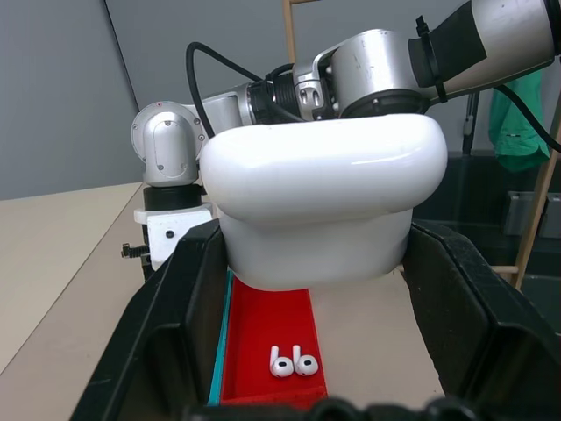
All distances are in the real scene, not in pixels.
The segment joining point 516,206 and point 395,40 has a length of 96.9 centimetres.
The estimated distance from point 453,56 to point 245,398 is 27.5 centimetres.
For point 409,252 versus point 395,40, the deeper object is point 395,40.
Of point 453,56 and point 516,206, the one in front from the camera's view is point 453,56.
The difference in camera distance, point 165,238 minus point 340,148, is 19.2 centimetres.
